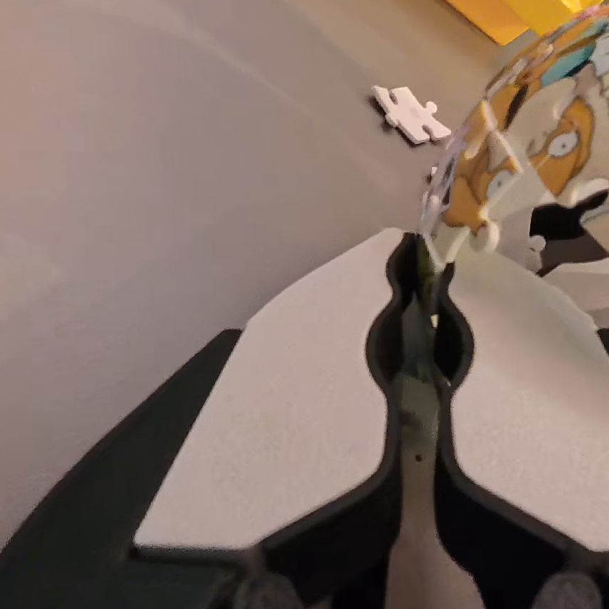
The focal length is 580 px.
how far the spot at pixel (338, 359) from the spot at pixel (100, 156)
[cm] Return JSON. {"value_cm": 8.1}
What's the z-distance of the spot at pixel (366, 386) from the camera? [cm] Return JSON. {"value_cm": 8.4}
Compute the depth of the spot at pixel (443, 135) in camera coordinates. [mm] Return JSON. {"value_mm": 233}
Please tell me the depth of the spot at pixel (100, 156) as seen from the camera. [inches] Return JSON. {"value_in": 5.5}
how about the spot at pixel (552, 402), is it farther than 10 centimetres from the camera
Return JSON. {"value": false}
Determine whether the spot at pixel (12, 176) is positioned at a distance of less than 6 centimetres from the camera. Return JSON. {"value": false}
